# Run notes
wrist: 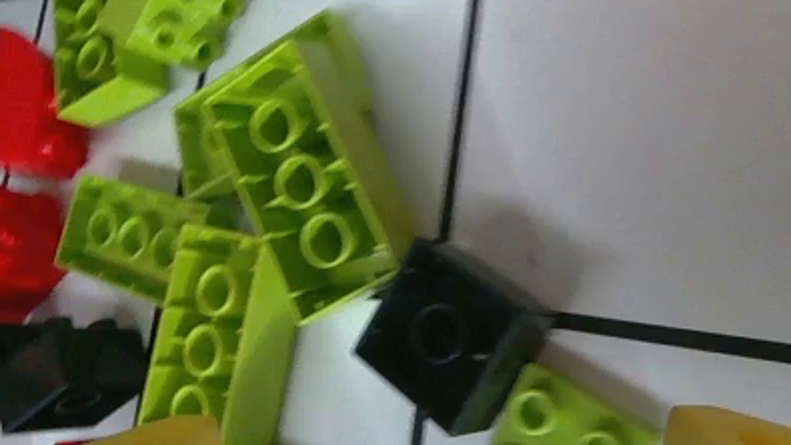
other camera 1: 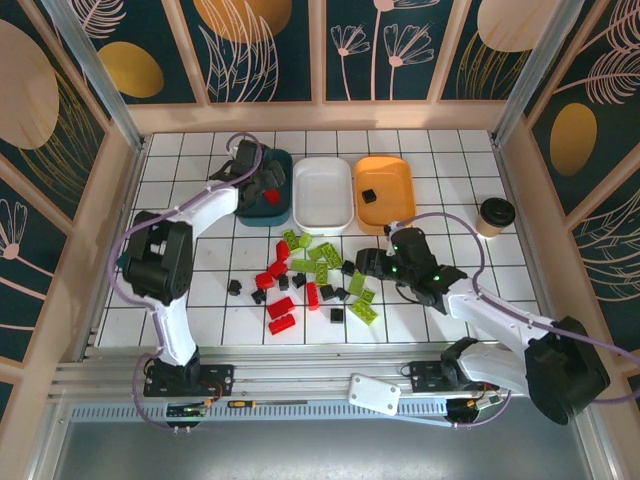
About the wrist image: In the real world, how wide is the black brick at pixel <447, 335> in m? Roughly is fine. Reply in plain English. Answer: The black brick at pixel <447, 335>: about 0.04 m.
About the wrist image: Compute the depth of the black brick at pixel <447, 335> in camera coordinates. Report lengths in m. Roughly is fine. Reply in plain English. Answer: 0.17 m or so.
